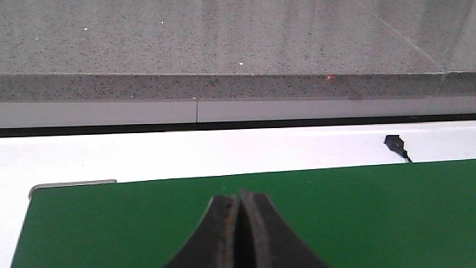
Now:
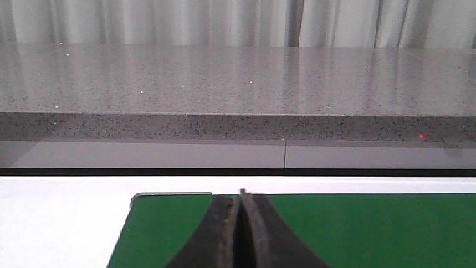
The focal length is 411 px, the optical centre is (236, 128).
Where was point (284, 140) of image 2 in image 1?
[195, 98]
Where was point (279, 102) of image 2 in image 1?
[191, 55]
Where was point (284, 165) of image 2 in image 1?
[196, 119]
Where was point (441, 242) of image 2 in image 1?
[323, 226]
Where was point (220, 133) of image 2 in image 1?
[128, 93]
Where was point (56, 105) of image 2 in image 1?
out of view
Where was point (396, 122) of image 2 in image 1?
[303, 80]
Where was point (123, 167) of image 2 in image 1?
[23, 128]
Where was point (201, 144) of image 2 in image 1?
[108, 103]
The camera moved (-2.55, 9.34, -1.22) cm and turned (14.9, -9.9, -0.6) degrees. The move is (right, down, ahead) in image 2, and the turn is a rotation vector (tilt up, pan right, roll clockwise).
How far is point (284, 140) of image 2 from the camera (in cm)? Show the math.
In image 1: (195, 98)
Lens distortion: small
With the camera's turn undone = (195, 98) rotated by (-14.9, 9.9, 0.6) degrees = (266, 206)
Shift in y = 206 - 140 = 66 px
Pixels from centre = 206 - 128 = 78 px
Depth = (focal length · move down - pixels from centre · move ahead) / shift = (411 · 9.34 - 78 · (-1.22)) / 66 = (3838.74 - (-95.16)) / 66 = 3933.9 / 66 = 59.6 cm
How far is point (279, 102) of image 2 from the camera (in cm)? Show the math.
In image 1: (191, 55)
Lens distortion: small
With the camera's turn undone = (191, 55) rotated by (-14.9, 9.9, 0.6) degrees = (263, 163)
Shift in y = 163 - 102 = 61 px
Pixels from centre = 163 - 128 = 35 px
Depth = (focal length · move down - pixels from centre · move ahead) / shift = (411 · 9.34 - 35 · (-1.22)) / 61 = (3838.74 - (-42.7)) / 61 = 3881.44 / 61 = 63.6 cm
